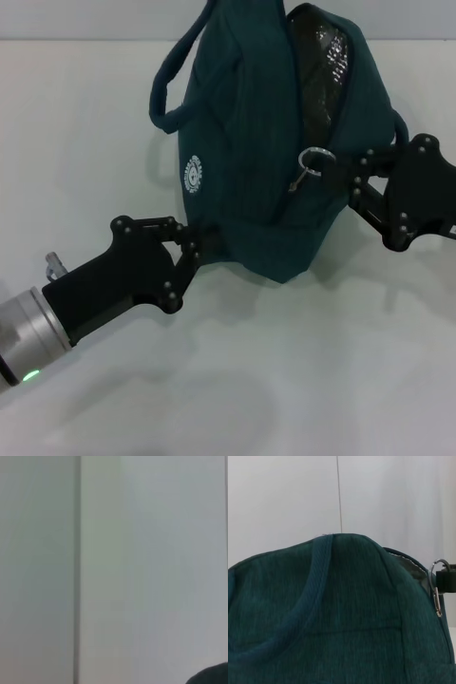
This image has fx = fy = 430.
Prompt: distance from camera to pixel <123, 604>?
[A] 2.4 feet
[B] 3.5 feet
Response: [B]

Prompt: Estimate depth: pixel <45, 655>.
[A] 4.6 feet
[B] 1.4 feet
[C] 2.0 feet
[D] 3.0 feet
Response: [A]

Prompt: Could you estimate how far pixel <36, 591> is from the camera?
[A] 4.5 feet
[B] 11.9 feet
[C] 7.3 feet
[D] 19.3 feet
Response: [A]

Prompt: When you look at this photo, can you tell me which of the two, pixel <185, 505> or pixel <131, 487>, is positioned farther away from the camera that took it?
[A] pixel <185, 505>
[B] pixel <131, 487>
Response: [B]

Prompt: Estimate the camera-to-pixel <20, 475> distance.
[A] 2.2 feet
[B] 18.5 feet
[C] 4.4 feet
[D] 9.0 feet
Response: [C]

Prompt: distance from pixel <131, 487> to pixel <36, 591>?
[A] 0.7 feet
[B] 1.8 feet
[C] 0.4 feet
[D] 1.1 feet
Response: [B]

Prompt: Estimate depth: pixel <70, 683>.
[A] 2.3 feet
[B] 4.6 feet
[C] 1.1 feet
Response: [B]

